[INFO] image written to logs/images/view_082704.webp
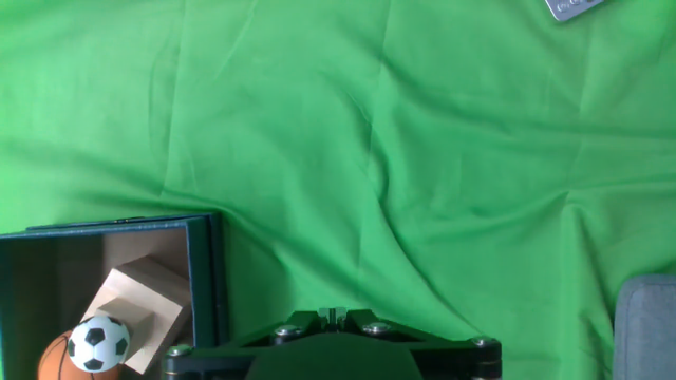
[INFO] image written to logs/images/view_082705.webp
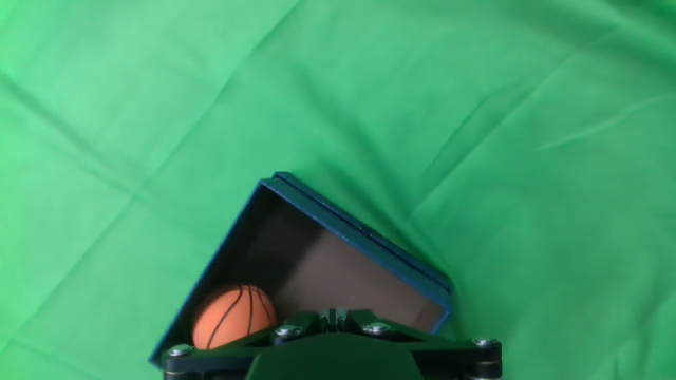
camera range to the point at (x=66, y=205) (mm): 407
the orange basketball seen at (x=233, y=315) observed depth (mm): 330
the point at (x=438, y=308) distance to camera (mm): 370
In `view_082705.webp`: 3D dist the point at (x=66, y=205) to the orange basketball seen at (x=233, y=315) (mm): 192
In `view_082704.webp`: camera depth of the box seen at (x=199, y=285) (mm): 362
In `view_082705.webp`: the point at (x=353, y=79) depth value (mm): 373
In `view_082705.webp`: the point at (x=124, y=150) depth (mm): 399
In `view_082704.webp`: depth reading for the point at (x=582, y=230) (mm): 420
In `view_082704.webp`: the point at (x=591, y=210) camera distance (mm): 420
